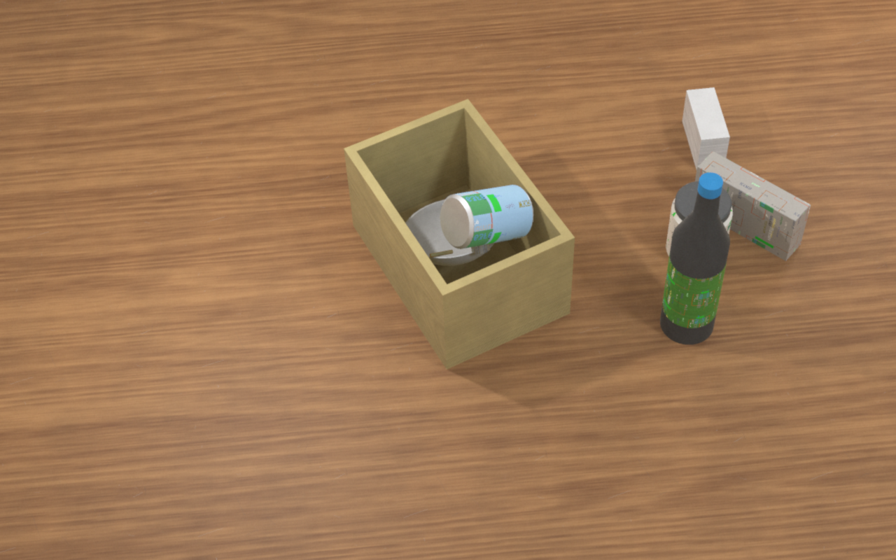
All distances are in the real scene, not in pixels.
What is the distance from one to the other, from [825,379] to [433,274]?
1.848 ft

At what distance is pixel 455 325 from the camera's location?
76.95 inches

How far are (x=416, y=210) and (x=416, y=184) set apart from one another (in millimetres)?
48

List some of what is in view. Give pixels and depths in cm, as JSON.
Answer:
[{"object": "block", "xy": [704, 124], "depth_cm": 220.5}, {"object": "can", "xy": [486, 216], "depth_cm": 193.0}]

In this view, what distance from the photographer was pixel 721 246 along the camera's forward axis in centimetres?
188.9

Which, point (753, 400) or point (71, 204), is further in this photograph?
point (71, 204)

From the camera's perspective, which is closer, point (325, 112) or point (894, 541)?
point (894, 541)

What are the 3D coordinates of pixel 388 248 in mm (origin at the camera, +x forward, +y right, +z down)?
(2052, -85, -45)

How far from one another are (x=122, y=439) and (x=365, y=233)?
1.510 ft

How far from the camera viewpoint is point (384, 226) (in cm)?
202.1

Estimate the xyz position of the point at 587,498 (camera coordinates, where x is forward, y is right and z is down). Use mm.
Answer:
(1892, 182, 285)

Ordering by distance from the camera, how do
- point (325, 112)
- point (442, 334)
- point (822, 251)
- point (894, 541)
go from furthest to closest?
point (325, 112)
point (822, 251)
point (442, 334)
point (894, 541)

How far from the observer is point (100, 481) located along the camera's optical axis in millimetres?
1929

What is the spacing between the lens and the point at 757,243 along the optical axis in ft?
7.030

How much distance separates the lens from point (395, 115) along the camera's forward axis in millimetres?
2331

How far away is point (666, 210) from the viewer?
7.191 feet

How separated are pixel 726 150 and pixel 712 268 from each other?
0.364m

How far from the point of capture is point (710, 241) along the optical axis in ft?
6.161
